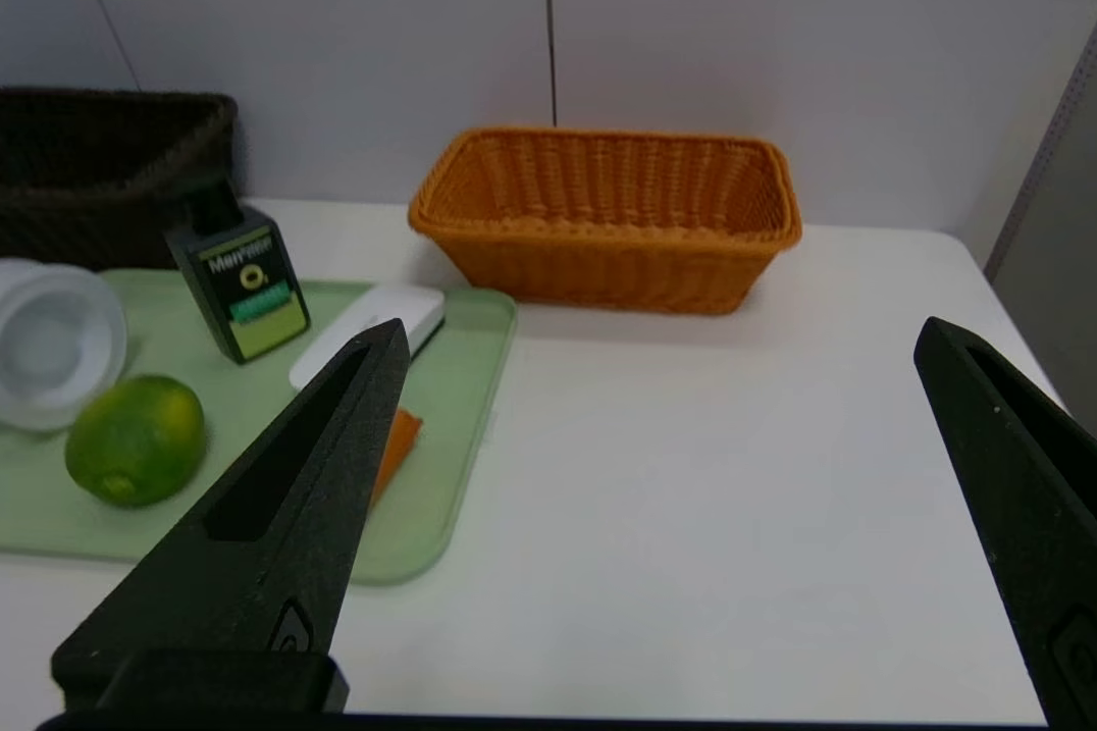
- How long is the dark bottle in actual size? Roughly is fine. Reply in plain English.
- It comes to about 5 inches.
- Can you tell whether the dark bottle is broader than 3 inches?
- no
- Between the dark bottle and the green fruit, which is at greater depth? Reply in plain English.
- The dark bottle is further away.
